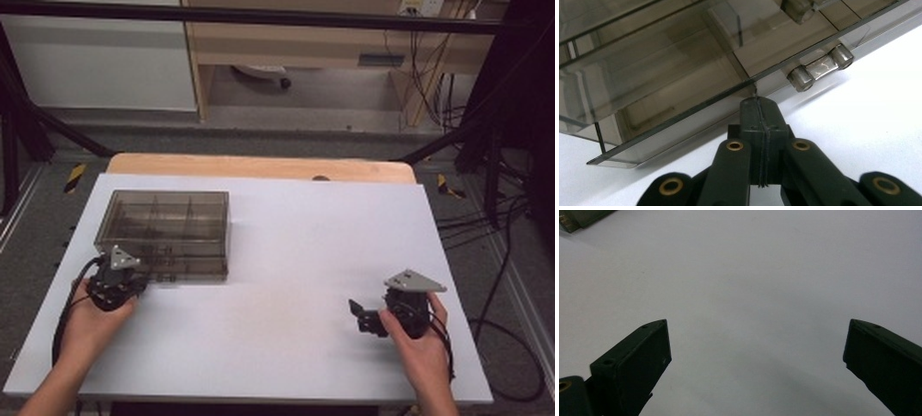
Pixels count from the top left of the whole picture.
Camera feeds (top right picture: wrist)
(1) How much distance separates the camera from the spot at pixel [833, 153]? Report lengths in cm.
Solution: Around 10.8cm
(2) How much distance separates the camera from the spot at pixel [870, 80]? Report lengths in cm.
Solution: Around 12.1cm
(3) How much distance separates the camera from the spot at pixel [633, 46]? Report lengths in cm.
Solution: Around 6.3cm
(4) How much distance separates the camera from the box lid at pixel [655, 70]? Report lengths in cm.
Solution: Around 7.5cm
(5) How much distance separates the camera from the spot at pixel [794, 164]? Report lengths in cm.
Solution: Around 6.3cm
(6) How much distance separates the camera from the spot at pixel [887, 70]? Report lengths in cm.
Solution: Around 12.3cm
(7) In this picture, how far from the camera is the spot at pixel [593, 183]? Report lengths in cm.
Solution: Around 11.0cm
